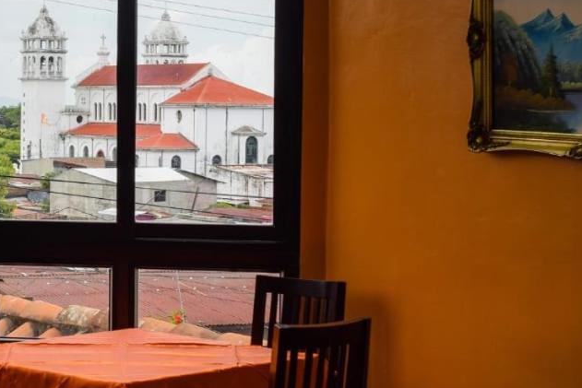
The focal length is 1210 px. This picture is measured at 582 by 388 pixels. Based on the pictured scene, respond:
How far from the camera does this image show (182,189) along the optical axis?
472cm

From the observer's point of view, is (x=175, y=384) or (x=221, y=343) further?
(x=221, y=343)

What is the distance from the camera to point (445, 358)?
4176 mm

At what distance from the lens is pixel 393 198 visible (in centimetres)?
434

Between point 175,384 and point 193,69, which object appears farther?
point 193,69

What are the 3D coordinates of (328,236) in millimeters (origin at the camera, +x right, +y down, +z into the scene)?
(140, 159, 4592)

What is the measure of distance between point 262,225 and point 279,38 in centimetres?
72

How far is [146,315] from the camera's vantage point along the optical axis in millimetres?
4754

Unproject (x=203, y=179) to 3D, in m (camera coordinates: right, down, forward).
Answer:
(-0.34, -0.06, 4.70)

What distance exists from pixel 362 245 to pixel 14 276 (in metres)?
1.38

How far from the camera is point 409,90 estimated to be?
428cm

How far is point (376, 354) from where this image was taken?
440cm

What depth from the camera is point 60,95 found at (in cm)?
471

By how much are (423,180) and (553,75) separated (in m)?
0.63

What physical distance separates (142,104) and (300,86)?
2.04 feet

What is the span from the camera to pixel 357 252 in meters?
4.47

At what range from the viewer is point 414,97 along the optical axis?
4262mm

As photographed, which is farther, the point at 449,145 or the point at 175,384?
the point at 449,145

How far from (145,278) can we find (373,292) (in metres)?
0.92

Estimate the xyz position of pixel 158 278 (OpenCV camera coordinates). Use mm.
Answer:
(-519, 333, 4720)

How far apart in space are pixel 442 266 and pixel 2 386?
5.10 ft
